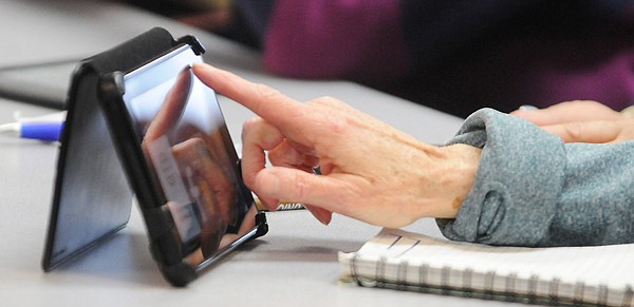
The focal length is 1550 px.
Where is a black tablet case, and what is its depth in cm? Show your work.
Pixel: (106, 169)
Endpoints: (106, 51), (106, 238)
Size in the image = 238 - 51 = 187 px
Physical size ≈ 11.9 cm
Distance from the camera = focal length * physical size / size in the image = 1550 * 11.9 / 187 = 98.6 cm
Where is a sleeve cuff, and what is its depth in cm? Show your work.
Pixel: (508, 181)
Endpoints: (498, 244), (520, 118)
Size in the image = sqrt((520 - 498)^2 + (244 - 118)^2) = 128 px
Physical size ≈ 8.2 cm
Distance from the camera = focal length * physical size / size in the image = 1550 * 8.2 / 128 = 99.3 cm
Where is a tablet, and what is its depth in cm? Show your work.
Pixel: (153, 168)
Endpoints: (115, 71), (191, 280)
Size in the image = sqrt((191 - 115)^2 + (280 - 71)^2) = 222 px
Physical size ≈ 14.1 cm
Distance from the camera = focal length * physical size / size in the image = 1550 * 14.1 / 222 = 98.4 cm
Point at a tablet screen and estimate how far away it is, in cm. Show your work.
Pixel: (189, 154)
Endpoints: (157, 59), (221, 249)
Size in the image = sqrt((221 - 157)^2 + (249 - 59)^2) = 200 px
Physical size ≈ 12.8 cm
Distance from the camera = focal length * physical size / size in the image = 1550 * 12.8 / 200 = 99.2 cm
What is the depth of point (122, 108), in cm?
93.3
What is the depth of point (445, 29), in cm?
153.9
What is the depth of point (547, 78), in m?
1.500
